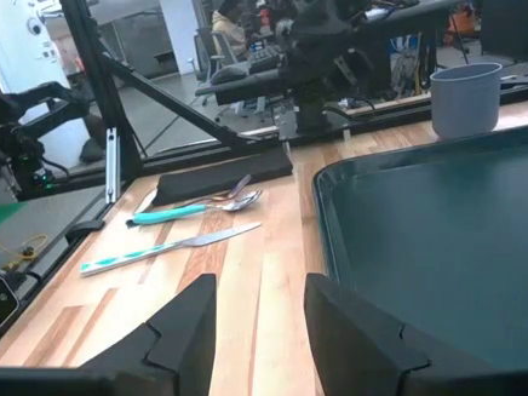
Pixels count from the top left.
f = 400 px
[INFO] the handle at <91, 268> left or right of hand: Left.
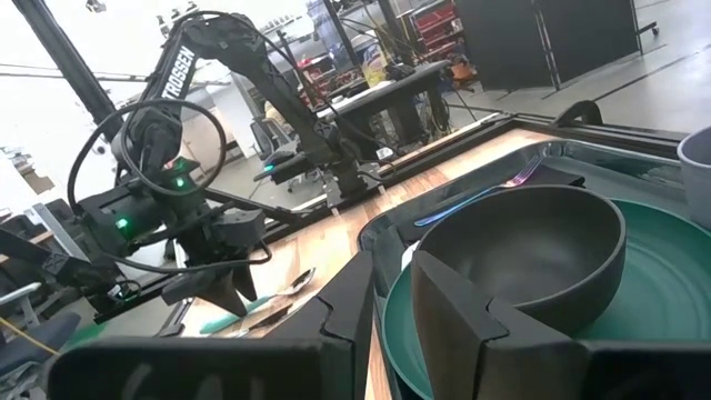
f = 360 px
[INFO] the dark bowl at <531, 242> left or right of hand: Right.
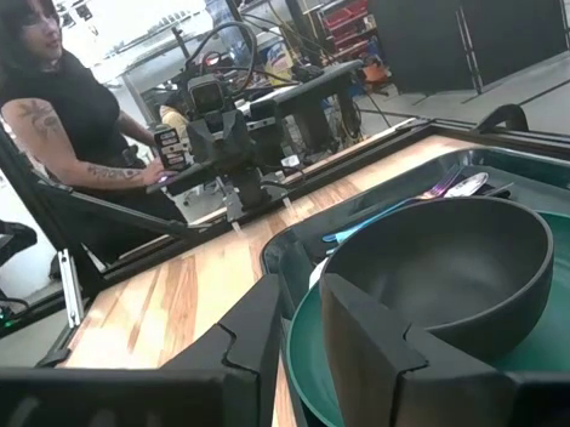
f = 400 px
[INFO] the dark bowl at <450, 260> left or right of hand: Right.
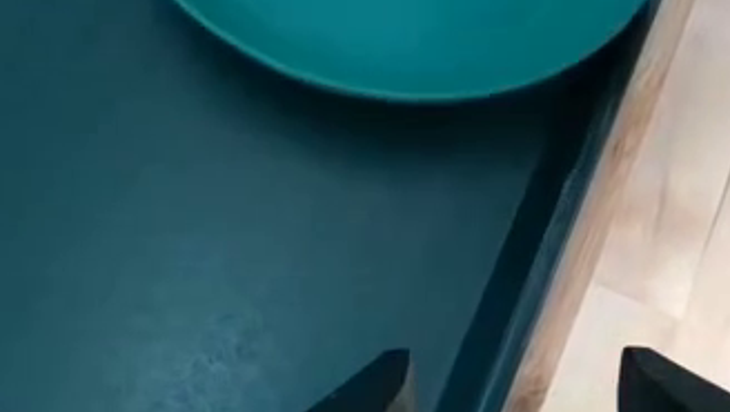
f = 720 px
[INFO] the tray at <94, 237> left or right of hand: Left.
